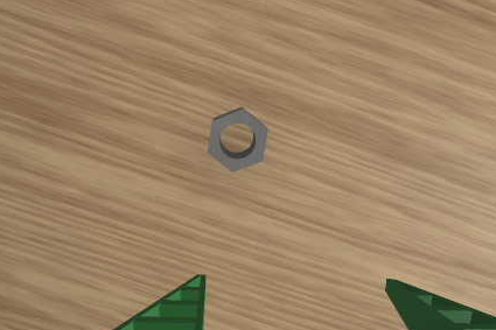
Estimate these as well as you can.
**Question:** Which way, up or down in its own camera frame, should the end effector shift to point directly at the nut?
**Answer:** Up.

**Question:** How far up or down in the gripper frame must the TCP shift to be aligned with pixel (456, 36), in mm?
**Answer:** 104 millimeters up.

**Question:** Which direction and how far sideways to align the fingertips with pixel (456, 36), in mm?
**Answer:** 138 millimeters right.

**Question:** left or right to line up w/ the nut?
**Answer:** Left.

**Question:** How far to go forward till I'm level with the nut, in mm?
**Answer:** 107 millimeters.

